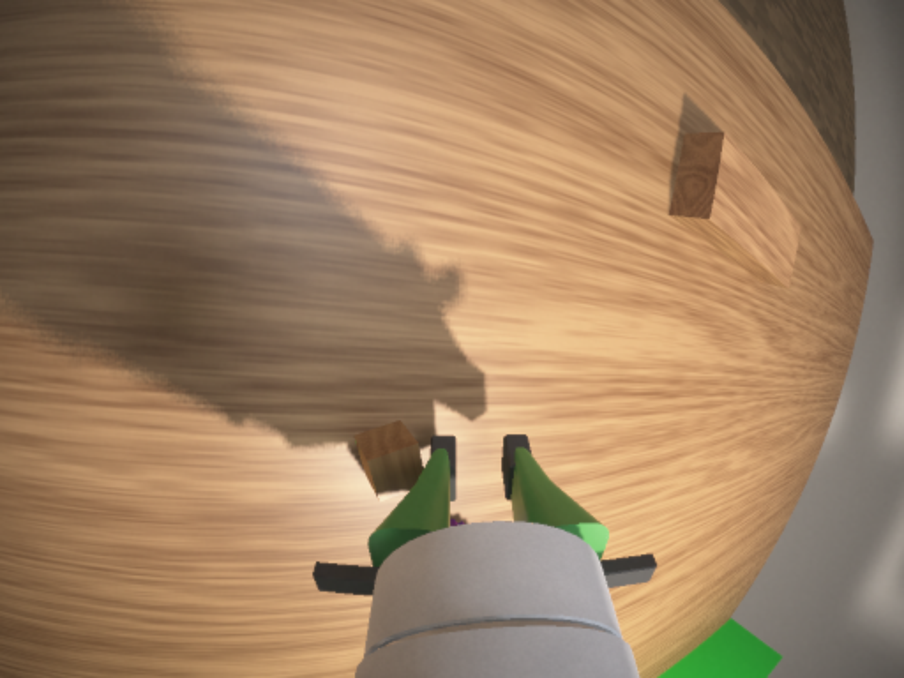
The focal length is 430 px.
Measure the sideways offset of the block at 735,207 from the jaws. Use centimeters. Right: 14.7 centimeters
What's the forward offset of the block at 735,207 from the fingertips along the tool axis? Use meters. 0.071 meters
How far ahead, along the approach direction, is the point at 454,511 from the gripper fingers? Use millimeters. 9 millimeters
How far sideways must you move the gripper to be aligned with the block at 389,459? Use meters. Left: 0.033 meters
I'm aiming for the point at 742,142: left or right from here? Right
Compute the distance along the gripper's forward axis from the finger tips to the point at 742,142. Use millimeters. 129 millimeters
